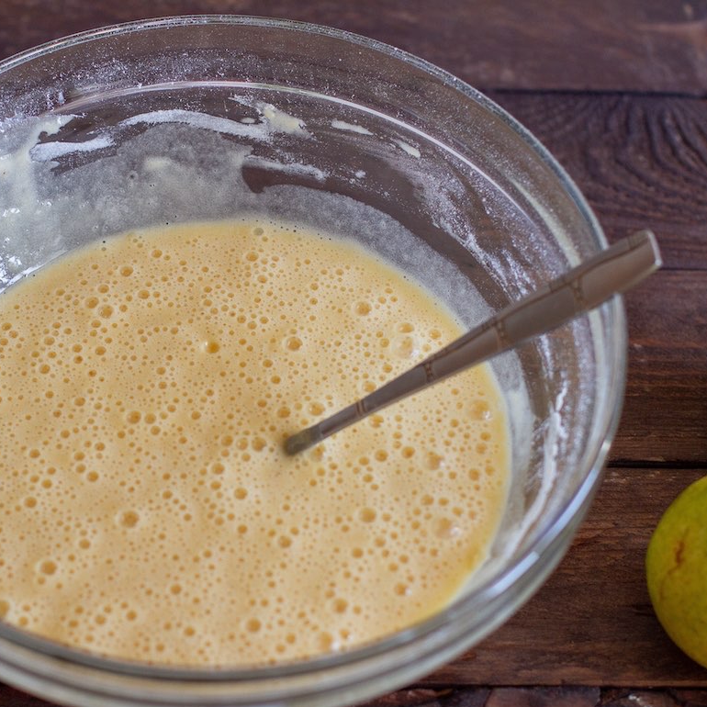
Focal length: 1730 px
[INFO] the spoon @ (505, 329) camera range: 41.8 centimetres
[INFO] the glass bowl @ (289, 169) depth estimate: 53.2 centimetres
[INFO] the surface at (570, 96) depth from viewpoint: 57.7 centimetres
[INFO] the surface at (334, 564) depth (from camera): 45.1 centimetres
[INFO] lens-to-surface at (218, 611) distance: 44.2 centimetres
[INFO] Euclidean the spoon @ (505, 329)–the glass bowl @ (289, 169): 13.4 centimetres
